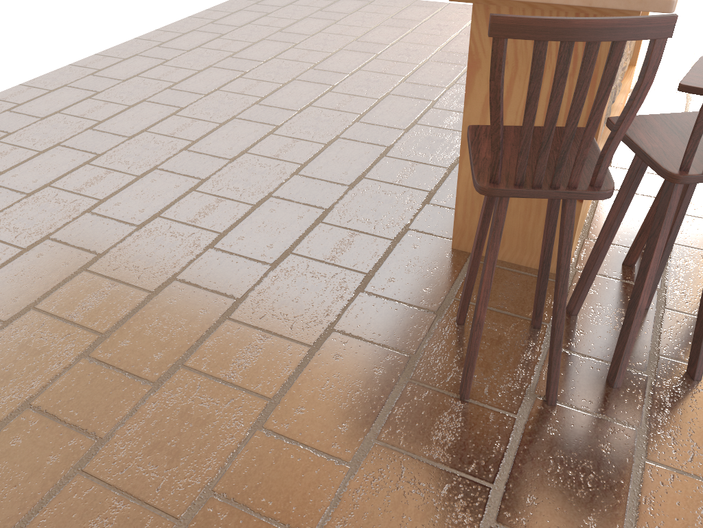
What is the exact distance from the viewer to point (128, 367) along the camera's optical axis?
235 cm

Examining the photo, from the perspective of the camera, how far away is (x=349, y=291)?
2.69m

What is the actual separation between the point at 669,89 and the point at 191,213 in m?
3.56

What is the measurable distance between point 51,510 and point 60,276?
126 cm

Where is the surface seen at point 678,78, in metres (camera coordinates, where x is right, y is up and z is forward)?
(2.50, 1.42, 4.65)

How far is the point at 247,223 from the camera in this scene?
3.15 m

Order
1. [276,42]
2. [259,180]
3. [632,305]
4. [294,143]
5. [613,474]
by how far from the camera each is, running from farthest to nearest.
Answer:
[276,42] → [294,143] → [259,180] → [632,305] → [613,474]

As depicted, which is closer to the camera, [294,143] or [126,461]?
[126,461]

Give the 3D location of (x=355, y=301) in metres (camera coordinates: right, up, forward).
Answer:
(0.02, -0.16, 2.63)

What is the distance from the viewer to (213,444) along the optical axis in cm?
205

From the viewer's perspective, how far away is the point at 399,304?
260 cm

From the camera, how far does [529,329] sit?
96.9 inches

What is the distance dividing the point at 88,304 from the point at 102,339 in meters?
0.26

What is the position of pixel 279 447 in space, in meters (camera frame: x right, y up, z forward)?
(-0.24, -0.61, 2.04)

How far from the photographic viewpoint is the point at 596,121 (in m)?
1.51

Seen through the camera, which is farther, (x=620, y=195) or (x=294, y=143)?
(x=294, y=143)

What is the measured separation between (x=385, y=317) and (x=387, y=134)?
1795 millimetres

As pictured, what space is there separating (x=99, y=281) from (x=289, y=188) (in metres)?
1.15

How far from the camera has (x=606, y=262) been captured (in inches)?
110

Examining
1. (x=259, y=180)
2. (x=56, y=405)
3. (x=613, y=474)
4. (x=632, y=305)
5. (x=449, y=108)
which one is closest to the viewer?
(x=613, y=474)

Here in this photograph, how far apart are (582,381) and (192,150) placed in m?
2.73

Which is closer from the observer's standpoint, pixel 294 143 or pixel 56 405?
pixel 56 405

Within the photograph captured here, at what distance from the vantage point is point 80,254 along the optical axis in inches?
117
